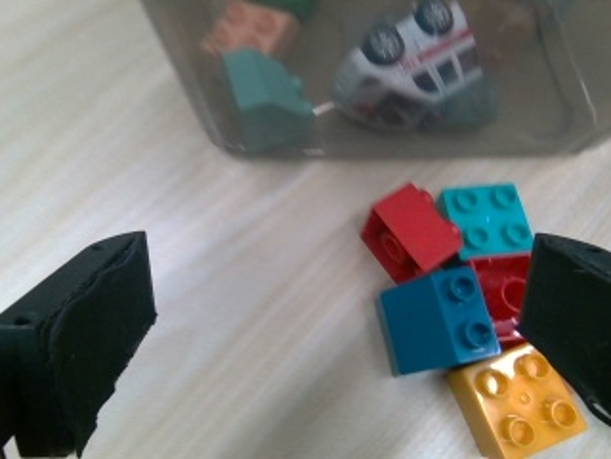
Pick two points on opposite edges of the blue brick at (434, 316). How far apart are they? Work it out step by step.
Actual size ≈ 3.1 cm
Edges: (424, 277), (448, 366)
Size in the image = √((448 - 424)² + (366 - 277)²) = 92 px
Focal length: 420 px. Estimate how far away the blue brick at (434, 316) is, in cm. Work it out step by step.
Distance from the camera = focal length × actual size / size in the image = 420 × 3.1 / 92 = 14.2 cm
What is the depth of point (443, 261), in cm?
15.3
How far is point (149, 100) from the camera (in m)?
0.213
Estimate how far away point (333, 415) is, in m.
0.157
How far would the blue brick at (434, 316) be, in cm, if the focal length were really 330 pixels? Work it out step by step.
Distance from the camera = focal length × actual size / size in the image = 330 × 3.1 / 92 = 11.1 cm
